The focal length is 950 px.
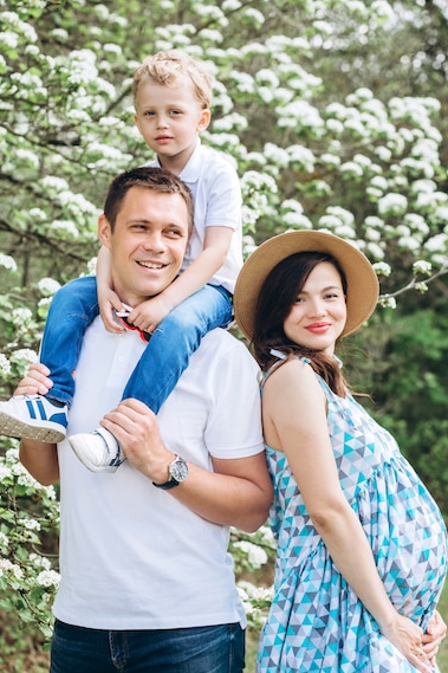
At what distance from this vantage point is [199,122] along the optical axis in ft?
10.9

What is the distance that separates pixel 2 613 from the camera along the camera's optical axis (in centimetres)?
637

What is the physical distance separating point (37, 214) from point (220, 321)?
85.9 inches

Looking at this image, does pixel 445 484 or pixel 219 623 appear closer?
pixel 219 623

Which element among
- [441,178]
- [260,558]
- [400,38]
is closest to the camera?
[260,558]

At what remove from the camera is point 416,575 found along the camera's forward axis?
241 centimetres

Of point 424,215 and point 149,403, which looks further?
point 424,215

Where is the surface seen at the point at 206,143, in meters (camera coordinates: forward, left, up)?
(5.09, 0.10, 1.03)

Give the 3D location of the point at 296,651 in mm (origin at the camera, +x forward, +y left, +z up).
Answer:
(2355, -179, -779)

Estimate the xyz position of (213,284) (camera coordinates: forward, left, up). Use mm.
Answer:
(2949, 33, 162)

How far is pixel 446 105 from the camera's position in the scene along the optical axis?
1018cm

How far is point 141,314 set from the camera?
2.53 meters

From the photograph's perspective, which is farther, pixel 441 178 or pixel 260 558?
pixel 441 178

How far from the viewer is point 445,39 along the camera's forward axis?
10.6m

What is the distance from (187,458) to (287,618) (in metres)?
0.49

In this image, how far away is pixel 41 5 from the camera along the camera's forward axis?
462cm

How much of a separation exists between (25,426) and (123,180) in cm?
72

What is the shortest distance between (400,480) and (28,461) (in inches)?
39.7

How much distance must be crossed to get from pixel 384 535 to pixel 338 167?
4.06 metres

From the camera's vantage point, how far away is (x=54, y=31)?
18.6 feet

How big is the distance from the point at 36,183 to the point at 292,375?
3.36m

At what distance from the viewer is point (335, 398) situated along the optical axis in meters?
2.48

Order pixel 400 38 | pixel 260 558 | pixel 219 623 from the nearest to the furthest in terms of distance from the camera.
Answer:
pixel 219 623, pixel 260 558, pixel 400 38
